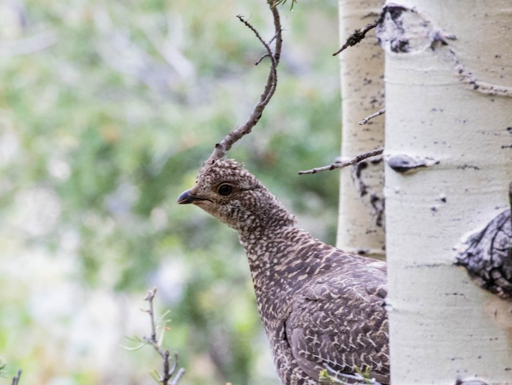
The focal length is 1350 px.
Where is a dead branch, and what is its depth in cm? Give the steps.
Position in the image: (344, 163)
Endpoints: (299, 175), (384, 150)
Span in pixels = √((384 − 299)² + (175 − 150)²) = 89 px
Actual span ≈ 6.5 cm
Distance = focal length × actual span ÷ span in pixels = 1350 × 6.5 ÷ 89 = 98.6 cm
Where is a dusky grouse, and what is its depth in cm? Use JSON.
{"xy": [313, 312], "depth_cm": 126.0}
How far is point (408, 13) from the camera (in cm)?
87.7
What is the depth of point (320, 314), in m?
1.251
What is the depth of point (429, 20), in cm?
87.1
